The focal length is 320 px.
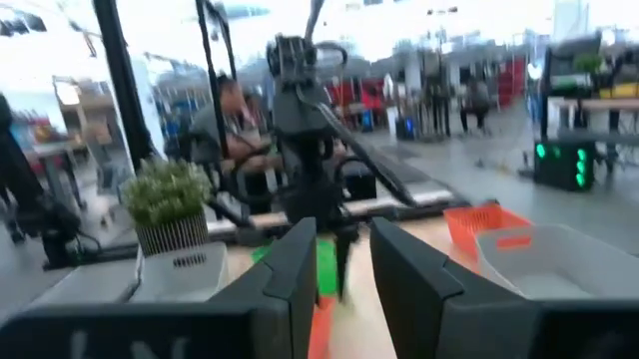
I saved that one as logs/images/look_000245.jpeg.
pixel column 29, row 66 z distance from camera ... 12.0 feet
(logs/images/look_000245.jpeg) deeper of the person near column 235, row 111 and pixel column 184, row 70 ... pixel column 184, row 70
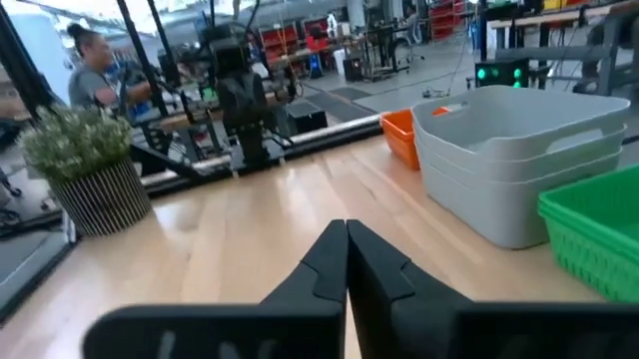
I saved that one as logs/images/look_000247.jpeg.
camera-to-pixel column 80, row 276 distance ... 1.5 feet
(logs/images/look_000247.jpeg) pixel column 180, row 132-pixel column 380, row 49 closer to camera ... pixel column 180, row 132
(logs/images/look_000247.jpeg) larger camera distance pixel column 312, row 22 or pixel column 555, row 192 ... pixel column 312, row 22
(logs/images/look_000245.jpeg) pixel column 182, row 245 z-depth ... 2.0 feet
